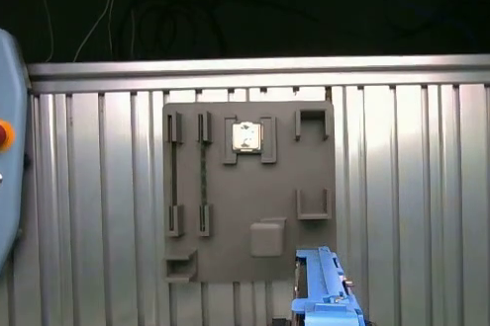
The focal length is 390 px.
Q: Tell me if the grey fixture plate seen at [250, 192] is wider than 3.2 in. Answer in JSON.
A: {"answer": true}
